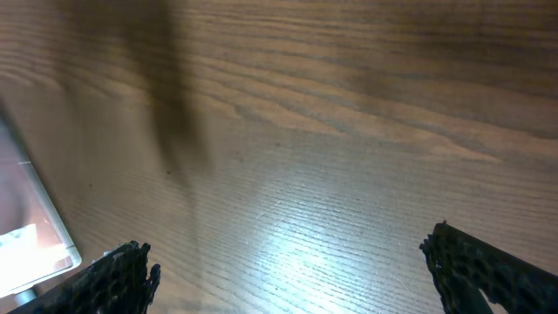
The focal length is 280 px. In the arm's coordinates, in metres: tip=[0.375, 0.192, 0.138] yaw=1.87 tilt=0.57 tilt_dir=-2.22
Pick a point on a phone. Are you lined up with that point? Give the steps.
Phone: pixel (39, 255)
Spot straight below the gripper: (339, 202)
Gap right in the image ≈ -0.170 m
Gap up in the image ≈ -0.028 m
Image right, in the arm's axes = (cos(yaw), sin(yaw)) = (cos(1.87), sin(1.87)) = (-0.295, 0.956)
Image up, in the arm's axes = (-sin(yaw), cos(yaw)) = (-0.956, -0.295)
Move = gap right * image right + gap up * image up = -0.170 * (-0.295, 0.956) + (-0.028) * (-0.956, -0.295) = (0.077, -0.154) m
New position = tip + move = (0.375, 0.192) + (0.077, -0.154) = (0.452, 0.038) m
Length of the move = sqrt(0.077^2 + (-0.154)^2) = 0.172 m
Lined up (within 0.02 m)? 0.172 >= 0.02, so no
